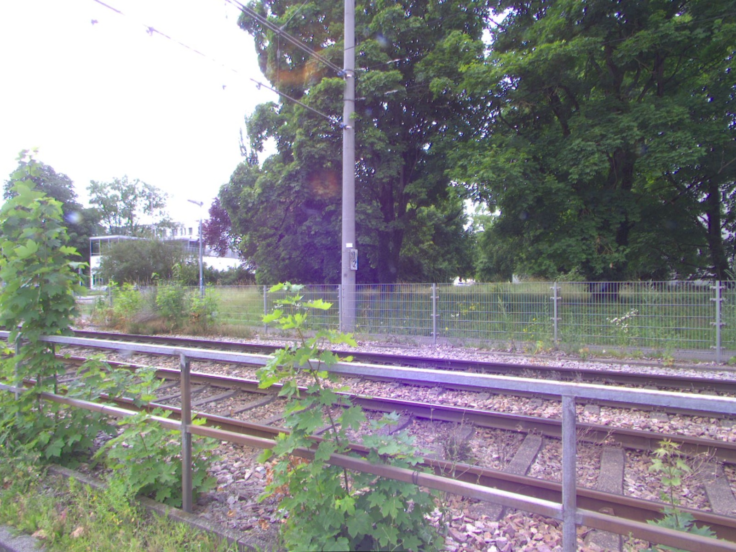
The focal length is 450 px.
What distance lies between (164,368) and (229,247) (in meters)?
18.2

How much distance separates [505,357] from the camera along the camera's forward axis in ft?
29.9

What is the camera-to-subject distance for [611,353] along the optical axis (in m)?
8.63

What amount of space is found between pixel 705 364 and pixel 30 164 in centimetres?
980

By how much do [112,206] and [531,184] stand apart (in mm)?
74774

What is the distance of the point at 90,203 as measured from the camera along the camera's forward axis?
75733mm

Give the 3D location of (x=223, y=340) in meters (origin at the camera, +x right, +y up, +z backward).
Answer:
(-3.95, -1.68, -12.17)

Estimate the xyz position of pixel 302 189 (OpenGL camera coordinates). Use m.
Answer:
(-2.16, 2.73, -14.78)

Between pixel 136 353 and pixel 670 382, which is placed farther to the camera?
pixel 136 353

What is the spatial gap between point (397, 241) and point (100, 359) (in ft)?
45.8

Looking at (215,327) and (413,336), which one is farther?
(215,327)

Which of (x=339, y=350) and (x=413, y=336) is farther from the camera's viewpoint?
(x=413, y=336)

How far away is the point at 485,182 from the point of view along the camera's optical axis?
12.3 m

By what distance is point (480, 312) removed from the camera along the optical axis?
45.6 feet

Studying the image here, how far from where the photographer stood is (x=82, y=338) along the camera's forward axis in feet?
10.3

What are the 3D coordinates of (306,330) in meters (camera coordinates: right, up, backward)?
(-1.69, -1.44, -12.19)

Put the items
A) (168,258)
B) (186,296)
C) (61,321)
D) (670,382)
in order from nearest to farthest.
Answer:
(61,321), (670,382), (186,296), (168,258)

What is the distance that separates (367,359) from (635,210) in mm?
8959

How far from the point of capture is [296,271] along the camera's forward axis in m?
19.2

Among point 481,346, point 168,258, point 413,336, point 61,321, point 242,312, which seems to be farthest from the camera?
point 168,258

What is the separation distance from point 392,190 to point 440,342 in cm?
1335

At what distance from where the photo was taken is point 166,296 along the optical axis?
13.8 m

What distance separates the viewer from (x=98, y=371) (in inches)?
313
